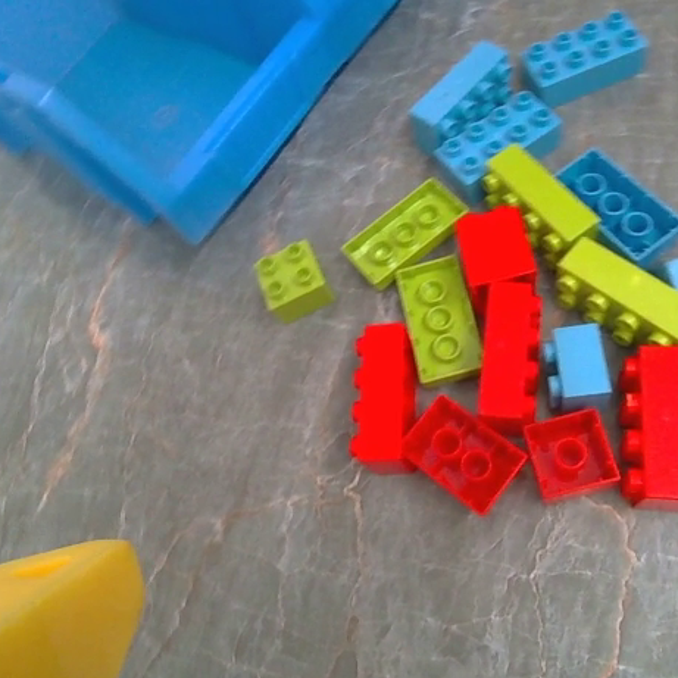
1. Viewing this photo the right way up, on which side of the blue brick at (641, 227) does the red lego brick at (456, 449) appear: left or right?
Left.
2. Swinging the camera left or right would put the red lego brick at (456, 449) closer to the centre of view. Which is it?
Right.
